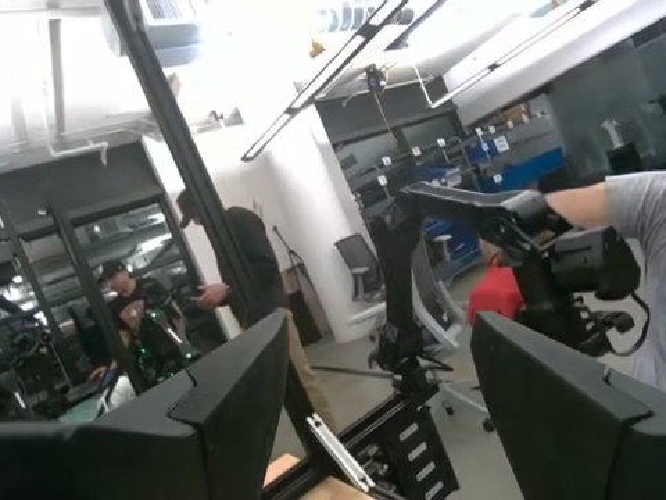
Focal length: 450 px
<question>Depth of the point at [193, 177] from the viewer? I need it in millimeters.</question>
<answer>771 mm</answer>
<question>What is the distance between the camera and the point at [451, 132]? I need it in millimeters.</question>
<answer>5214 mm</answer>
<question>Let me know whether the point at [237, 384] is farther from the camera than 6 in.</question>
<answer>No</answer>
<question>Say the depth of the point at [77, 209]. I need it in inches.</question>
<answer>158.2 in</answer>
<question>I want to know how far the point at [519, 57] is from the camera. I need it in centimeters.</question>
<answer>466.5 cm</answer>
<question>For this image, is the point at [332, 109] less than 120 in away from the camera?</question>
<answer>No</answer>
